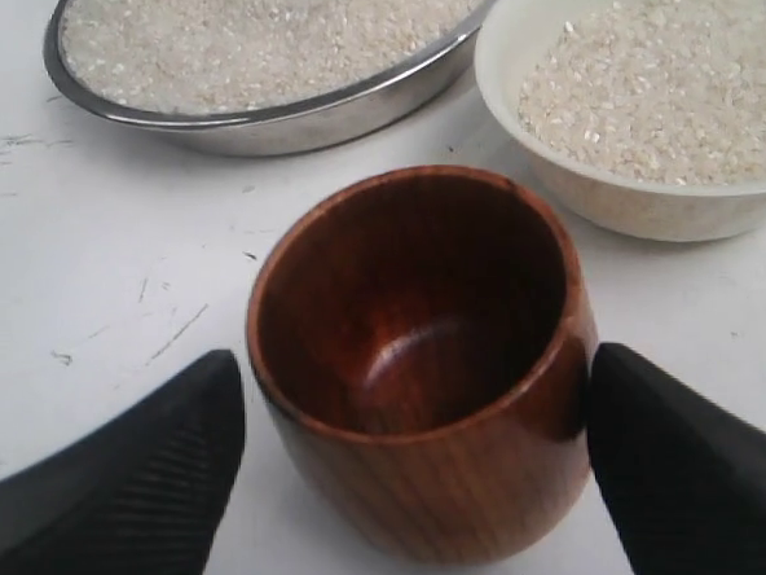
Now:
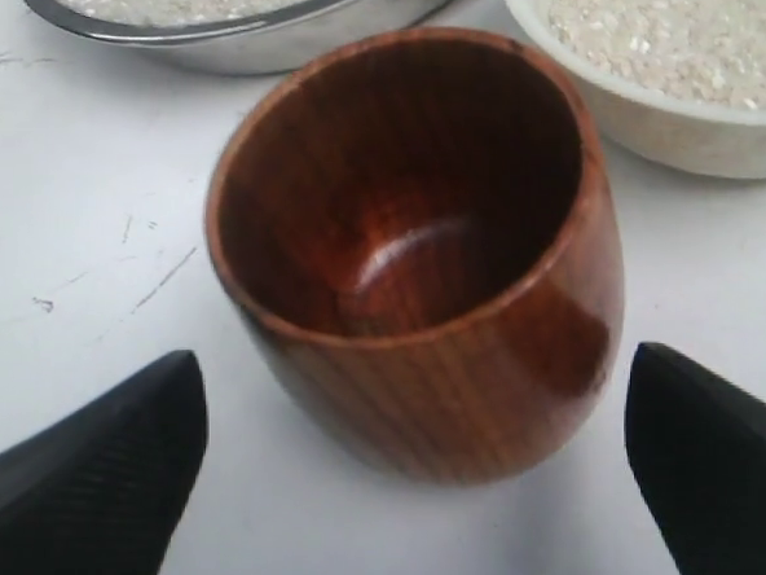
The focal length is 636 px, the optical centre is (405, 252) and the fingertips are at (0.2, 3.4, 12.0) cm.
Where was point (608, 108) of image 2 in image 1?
[567, 183]
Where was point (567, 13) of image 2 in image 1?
[533, 111]
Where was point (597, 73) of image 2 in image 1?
[558, 156]
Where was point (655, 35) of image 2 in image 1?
[604, 129]
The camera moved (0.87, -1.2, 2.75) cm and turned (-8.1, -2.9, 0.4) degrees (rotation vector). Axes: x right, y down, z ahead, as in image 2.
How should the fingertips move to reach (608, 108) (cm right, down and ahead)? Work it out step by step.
Same point in image 1: (567, 183)
Lens distortion: small
Without the rotation = (567, 183) rotated by (8.1, 2.9, -0.4) degrees = (606, 87)
Shift in y = 87 - 108 = -21 px
Pixels from centre = 87 - 252 = -165 px
Depth = (focal length × move down - pixels from centre × move ahead) / shift = (636 × (-1.2) - (-165) × 2.75) / (-21) = (-763.2 - (-453.75)) / (-21) = -309.45 / (-21) = 14.7 cm
Right of the camera = (x - centre x) × depth / focal length = (608 - 405) × 14.7 / 636 = 4.7 cm
Down from the camera = (y - centre y) × depth / focal length = (108 - 252) × 14.7 / 636 = -3.3 cm
From the fingertips = (right, down, depth) - fingertips = (4.7, -3.3, 14.7) - (0.2, 3.4, 12.0) = (4.5, -6.7, 2.7) cm
Between the fingers? no
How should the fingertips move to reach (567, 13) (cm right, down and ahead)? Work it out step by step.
Same point in image 1: (533, 111)
Lens distortion: small
Without the rotation = (533, 111) rotated by (8.1, 2.9, -0.4) degrees = (572, 10)
Shift in x = 572 - 567 = 5 px, too small to triangulate
Estimated depth ≈ 18.0 cm
Right of the camera = (x - centre x) × depth / focal length = (567 - 405) × 18.0 / 636 = 4.6 cm
Down from the camera = (y - centre y) × depth / focal length = (13 - 252) × 18.0 / 636 = -6.8 cm
From the fingertips = (right, down, depth) - fingertips = (4.6, -6.8, 18.0) - (0.2, 3.4, 12.0) = (4.4, -10.2, 6.0) cm
Between the fingers? no
